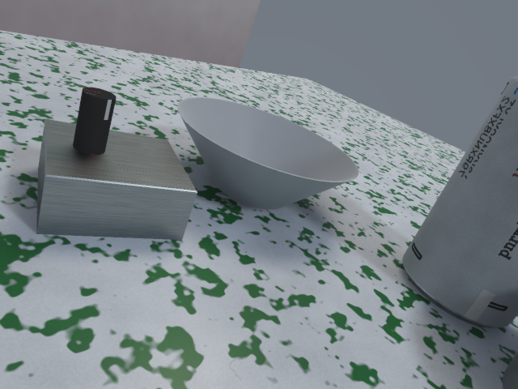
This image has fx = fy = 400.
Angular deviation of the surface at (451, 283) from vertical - 0°
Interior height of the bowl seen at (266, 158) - 3.6 cm
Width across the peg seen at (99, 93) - 1.3 cm
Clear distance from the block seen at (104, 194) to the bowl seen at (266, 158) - 1.3 cm
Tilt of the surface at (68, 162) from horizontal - 0°
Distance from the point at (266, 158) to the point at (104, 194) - 15.4 cm
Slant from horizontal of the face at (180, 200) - 90°
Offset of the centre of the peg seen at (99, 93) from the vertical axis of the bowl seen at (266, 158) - 11.2 cm
